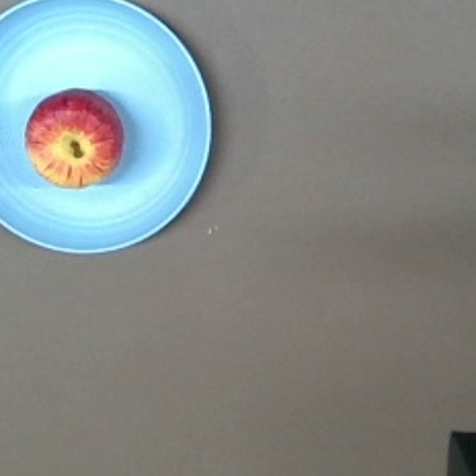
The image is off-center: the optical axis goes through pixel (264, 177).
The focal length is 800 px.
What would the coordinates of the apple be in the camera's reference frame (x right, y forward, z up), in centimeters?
(-13.3, 55.9, 3.4)
